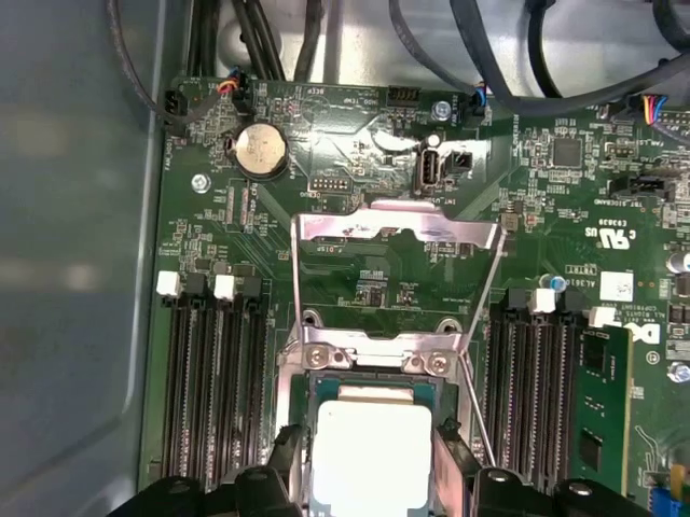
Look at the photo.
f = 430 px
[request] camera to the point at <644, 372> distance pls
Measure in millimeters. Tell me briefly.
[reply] The distance between the lens and the point at <644, 372> is 170 millimeters.
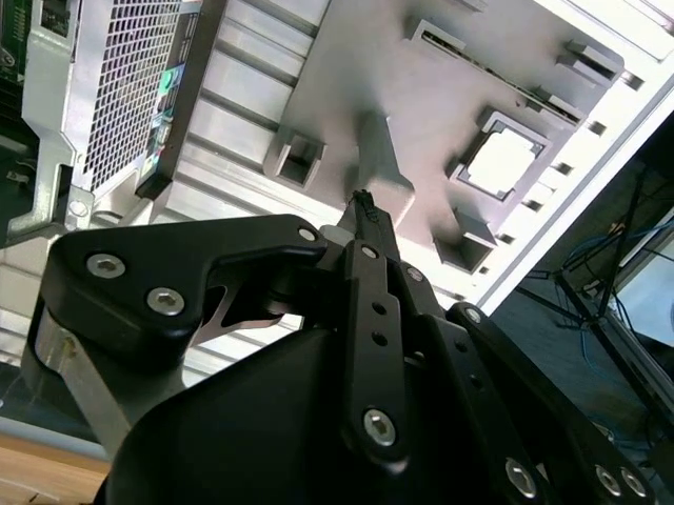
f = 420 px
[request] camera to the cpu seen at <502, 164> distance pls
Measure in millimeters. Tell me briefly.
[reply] The distance between the lens and the cpu seen at <502, 164> is 336 millimeters.
